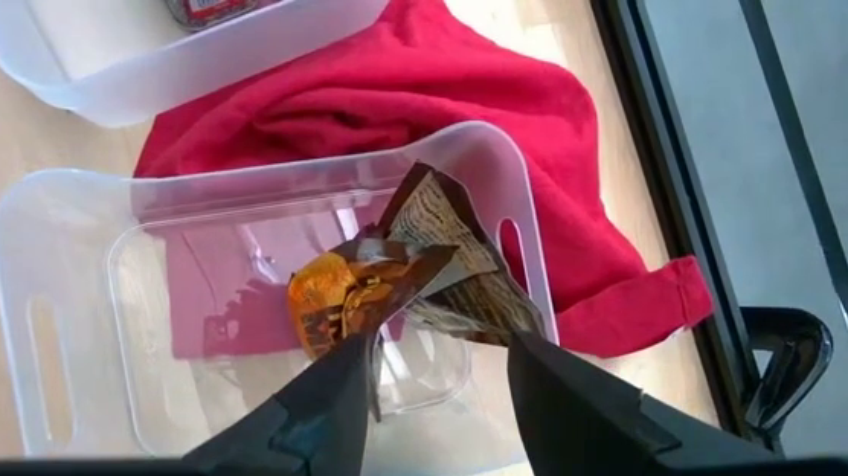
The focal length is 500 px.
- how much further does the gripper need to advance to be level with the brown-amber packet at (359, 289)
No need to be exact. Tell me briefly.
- Close to 75 mm.
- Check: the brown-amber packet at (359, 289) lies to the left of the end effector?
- yes
